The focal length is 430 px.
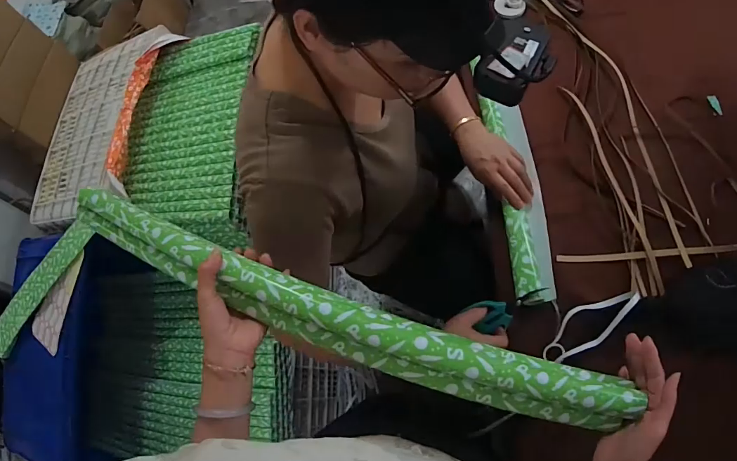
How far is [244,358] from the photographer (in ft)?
1.341

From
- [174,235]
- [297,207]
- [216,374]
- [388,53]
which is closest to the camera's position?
[388,53]

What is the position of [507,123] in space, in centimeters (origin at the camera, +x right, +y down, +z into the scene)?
(25.0, -18.5, 72.4)

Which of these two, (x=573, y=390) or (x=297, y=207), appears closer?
(x=573, y=390)

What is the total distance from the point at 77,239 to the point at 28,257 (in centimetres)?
41.6

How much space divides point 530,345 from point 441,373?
0.284 metres

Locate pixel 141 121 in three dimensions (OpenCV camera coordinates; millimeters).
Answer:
(-669, -299, 1111)

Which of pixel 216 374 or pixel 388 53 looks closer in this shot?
pixel 388 53

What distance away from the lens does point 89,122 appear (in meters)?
1.078

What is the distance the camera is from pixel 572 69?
729mm

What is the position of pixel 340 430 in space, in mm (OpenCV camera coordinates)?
(-52, 386, 762)

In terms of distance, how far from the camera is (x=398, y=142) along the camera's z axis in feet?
2.118

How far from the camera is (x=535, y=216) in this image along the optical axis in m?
0.659

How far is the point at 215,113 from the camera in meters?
1.040

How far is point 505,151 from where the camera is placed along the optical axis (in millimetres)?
676

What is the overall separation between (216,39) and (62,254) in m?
0.760

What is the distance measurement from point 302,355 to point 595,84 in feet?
3.330

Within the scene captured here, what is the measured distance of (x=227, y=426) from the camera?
40.0 cm

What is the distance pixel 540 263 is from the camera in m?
0.633

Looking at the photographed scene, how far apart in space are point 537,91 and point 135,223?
27.66 inches

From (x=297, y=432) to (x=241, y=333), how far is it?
0.791 metres

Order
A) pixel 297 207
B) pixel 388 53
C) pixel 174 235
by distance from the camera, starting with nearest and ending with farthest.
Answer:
1. pixel 388 53
2. pixel 174 235
3. pixel 297 207

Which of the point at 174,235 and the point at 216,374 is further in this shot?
the point at 174,235
